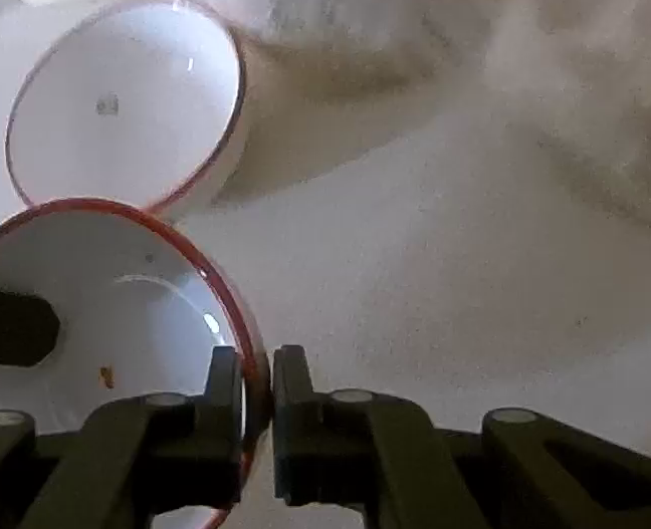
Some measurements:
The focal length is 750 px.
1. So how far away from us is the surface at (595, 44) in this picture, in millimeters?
151 mm.
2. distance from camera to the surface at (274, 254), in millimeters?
242 mm.
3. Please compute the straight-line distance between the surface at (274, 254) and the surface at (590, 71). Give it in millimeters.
122 mm.
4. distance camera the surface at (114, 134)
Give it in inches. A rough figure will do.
11 in.
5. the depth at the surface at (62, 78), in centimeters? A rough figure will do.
26 cm.
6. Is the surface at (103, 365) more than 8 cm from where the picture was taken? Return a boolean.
True
